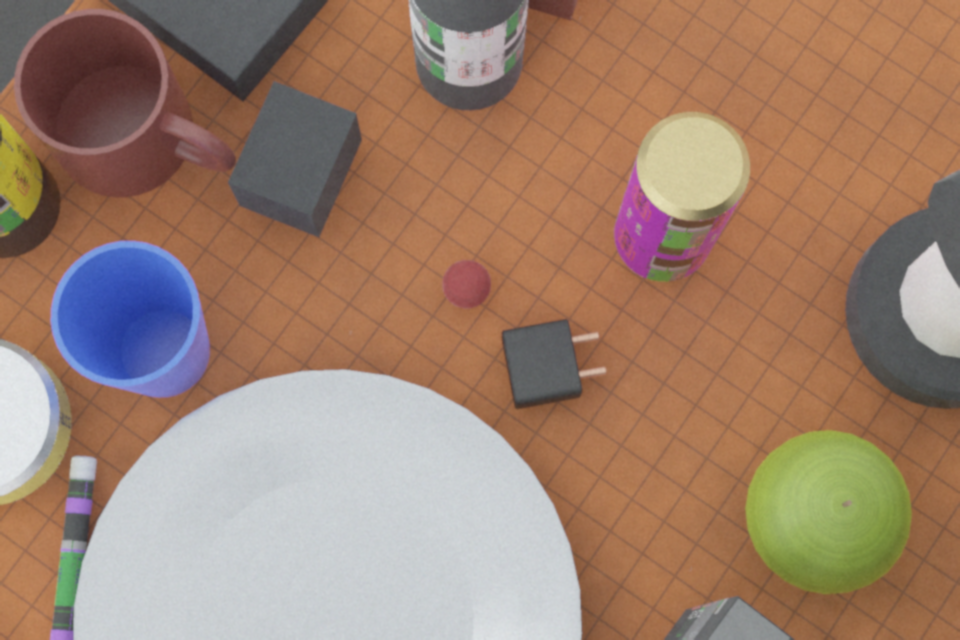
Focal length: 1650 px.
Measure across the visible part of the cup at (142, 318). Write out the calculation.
Physical size: about 7.5 cm
Endpoints: (54, 296), (206, 334)
Apparent size = sqrt((206 - 54)^2 + (334 - 296)^2) = 157 px
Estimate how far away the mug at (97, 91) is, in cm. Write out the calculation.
Physical size: about 10.5 cm
Endpoints: (49, 22), (161, 183)
Apparent size = sqrt((161 - 49)^2 + (183 - 22)^2) = 196 px
Distance from the camera = focal length * physical size / apparent size = 1650 * 10.5 / 196 = 88.4 cm
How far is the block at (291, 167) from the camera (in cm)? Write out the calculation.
Physical size: about 6.9 cm
Endpoints: (270, 217), (321, 100)
Apparent size = sqrt((321 - 270)^2 + (217 - 100)^2) = 128 px
Distance from the camera = focal length * physical size / apparent size = 1650 * 6.9 / 128 = 88.9 cm
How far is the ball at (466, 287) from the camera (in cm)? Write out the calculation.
Physical size: about 2.5 cm
Endpoints: (466, 260), (466, 308)
Apparent size = 308 - 260 = 48 px
Distance from the camera = focal length * physical size / apparent size = 1650 * 2.5 / 48 = 85.9 cm
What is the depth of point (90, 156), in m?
0.831
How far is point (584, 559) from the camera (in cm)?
86.4
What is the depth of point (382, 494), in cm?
86.7
